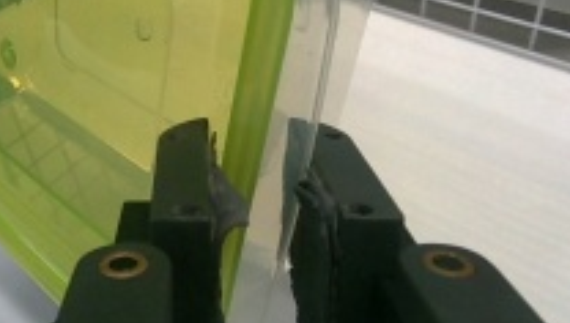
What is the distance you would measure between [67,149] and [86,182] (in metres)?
0.013

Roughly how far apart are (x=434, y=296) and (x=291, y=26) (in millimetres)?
45

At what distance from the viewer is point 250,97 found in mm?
94

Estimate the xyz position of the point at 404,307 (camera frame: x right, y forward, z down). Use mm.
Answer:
(13, 71, 17)

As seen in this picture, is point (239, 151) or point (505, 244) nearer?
point (239, 151)

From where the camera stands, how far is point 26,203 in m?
0.180

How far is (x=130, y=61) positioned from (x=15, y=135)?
0.051 m

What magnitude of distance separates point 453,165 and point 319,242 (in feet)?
1.417

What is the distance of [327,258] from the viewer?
0.257ft

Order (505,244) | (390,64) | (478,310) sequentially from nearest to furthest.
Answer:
(478,310), (505,244), (390,64)

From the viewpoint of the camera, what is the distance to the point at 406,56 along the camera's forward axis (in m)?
0.602

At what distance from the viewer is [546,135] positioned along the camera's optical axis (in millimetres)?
518

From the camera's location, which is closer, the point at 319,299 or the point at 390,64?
the point at 319,299

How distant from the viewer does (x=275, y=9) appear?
9.0 cm

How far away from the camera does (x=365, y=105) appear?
55.1 centimetres

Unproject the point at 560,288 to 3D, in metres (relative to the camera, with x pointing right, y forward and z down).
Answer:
(0.173, 0.412, 0.081)

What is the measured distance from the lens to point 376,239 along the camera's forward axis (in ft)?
0.254

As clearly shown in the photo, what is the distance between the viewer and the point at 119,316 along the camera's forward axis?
0.195ft

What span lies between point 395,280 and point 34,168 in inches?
5.64

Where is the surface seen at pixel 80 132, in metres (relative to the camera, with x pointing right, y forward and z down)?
(-0.064, 0.179, -0.009)

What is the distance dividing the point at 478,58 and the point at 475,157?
13.7cm

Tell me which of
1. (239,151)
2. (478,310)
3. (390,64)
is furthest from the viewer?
(390,64)
